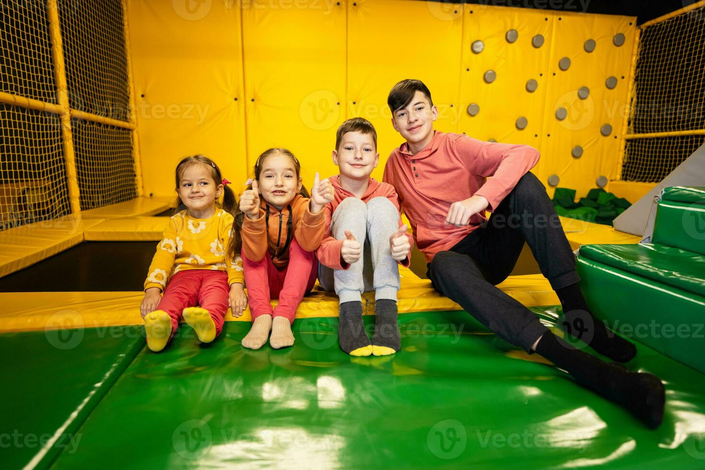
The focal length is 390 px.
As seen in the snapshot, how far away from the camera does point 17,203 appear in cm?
259

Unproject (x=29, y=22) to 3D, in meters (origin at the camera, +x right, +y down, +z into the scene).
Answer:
(-2.25, -1.48, 2.68)

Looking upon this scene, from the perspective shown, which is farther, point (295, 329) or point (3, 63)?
point (3, 63)

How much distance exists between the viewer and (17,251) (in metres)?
2.02

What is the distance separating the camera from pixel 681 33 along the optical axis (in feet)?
12.4

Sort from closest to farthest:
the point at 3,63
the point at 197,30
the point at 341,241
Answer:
the point at 341,241 < the point at 3,63 < the point at 197,30

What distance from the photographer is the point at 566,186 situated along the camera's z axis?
14.3 ft

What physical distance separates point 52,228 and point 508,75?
4.28 metres

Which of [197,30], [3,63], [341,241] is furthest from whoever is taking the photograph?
[197,30]

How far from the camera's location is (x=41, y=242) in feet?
7.27

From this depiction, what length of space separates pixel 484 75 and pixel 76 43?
146 inches

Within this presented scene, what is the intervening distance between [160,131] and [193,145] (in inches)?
13.2

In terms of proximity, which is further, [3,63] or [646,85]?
[646,85]

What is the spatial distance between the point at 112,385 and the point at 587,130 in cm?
485

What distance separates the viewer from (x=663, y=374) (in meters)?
1.04

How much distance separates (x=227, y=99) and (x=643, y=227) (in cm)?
372

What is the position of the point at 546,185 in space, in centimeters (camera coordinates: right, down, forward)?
(216, -55, 430)

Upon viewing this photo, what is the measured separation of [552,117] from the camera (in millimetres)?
4184

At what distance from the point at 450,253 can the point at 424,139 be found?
494 mm

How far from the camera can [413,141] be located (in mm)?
1514

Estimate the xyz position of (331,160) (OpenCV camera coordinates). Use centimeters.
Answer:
(-22, -78, 404)

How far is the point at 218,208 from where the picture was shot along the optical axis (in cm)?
158
